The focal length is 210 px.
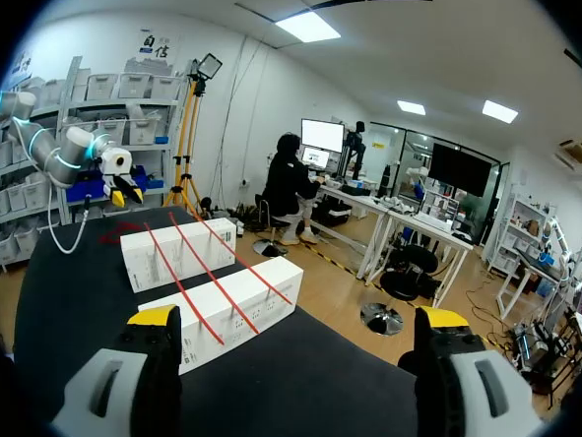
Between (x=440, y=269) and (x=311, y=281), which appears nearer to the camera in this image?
(x=311, y=281)

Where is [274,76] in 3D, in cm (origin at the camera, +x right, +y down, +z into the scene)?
(-28.2, -222.0, 268.6)

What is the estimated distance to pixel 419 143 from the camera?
4.657 meters

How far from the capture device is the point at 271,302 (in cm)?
32.7

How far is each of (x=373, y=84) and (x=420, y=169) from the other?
78.50 inches

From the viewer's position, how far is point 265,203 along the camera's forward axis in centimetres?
187.4

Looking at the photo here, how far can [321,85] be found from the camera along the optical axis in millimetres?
3501

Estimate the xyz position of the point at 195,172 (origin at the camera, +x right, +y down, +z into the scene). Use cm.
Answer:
(-122.4, -58.4, 241.5)

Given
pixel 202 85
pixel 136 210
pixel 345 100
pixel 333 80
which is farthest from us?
pixel 345 100

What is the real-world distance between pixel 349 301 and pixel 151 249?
5.237 ft

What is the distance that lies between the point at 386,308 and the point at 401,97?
3972 mm

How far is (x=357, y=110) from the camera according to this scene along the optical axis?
481.9 centimetres

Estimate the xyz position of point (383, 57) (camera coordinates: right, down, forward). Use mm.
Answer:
(1234, -2207, 1981)

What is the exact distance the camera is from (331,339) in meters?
0.347

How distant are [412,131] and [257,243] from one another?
5.200 m

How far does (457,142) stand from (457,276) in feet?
13.220

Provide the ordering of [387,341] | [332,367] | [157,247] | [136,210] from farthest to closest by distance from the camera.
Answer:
[136,210] > [387,341] > [157,247] > [332,367]

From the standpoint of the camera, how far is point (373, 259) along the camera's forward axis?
1920 millimetres

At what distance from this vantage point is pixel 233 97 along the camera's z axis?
2.388m

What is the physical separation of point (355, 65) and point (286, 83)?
3.876 ft

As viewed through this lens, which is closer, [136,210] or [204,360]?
[204,360]

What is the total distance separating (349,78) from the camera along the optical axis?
3188 millimetres
